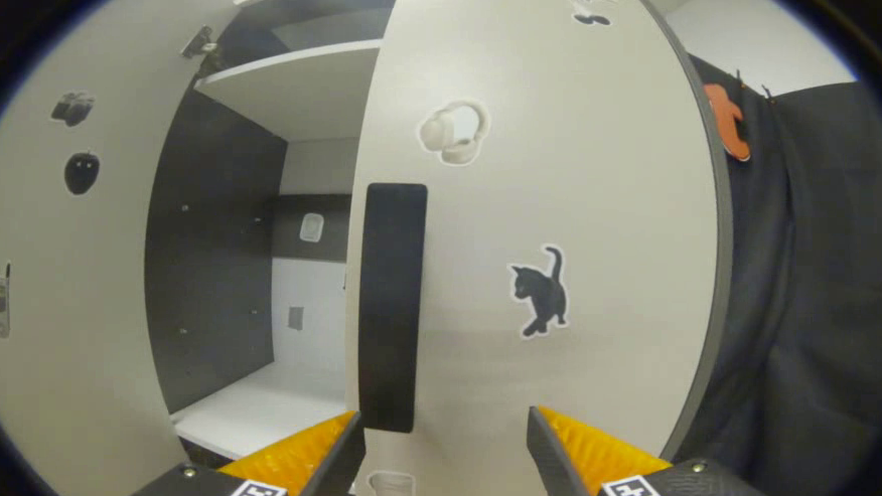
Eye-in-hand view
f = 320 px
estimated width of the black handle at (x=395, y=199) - 0.03 metres.
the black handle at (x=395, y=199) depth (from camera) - 0.14 metres.
